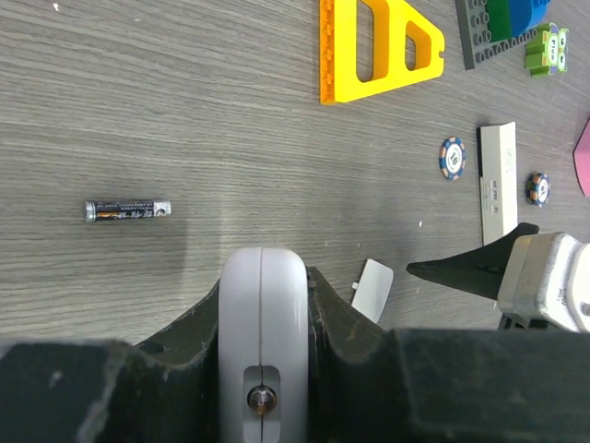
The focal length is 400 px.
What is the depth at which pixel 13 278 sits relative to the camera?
0.578 feet

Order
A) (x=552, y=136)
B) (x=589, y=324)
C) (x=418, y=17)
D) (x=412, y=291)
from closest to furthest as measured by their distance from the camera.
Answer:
(x=589, y=324), (x=418, y=17), (x=412, y=291), (x=552, y=136)

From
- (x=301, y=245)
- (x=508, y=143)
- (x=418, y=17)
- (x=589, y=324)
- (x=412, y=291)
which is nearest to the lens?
(x=589, y=324)

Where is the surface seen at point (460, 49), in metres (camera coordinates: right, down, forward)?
(0.154, -0.160, 0.374)

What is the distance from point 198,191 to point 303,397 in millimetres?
172

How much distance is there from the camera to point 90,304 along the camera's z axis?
0.198 meters

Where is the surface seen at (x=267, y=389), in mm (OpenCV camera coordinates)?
(-5, 32, 76)

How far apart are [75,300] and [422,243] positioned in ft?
0.940

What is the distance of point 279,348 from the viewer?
74mm

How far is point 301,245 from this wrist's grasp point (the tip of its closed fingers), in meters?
0.131

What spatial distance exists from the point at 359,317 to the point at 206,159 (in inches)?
6.37

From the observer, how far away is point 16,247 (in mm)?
176

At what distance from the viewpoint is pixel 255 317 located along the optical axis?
7.5cm

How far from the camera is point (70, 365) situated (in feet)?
0.104

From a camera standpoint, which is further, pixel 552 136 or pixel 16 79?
pixel 552 136

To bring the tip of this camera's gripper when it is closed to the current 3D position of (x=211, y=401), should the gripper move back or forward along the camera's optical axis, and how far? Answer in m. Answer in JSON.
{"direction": "back", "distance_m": 0.077}

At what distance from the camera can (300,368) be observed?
0.074 m

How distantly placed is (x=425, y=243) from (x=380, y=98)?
14.0cm

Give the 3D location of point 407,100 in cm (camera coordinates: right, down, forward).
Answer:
(9.3, -10.1, 33.4)

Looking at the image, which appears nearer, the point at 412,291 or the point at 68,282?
the point at 68,282

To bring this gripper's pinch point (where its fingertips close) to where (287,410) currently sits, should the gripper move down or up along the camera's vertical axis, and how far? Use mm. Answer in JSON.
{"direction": "down", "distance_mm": 17}

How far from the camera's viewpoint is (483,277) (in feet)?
0.927

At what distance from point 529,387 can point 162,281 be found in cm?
21.0

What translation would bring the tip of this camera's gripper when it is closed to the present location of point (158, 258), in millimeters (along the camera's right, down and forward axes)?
(-68, 2, 68)

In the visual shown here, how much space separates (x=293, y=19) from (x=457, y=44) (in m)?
0.192

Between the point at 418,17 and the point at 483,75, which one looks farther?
the point at 483,75

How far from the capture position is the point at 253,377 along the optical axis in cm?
7.6
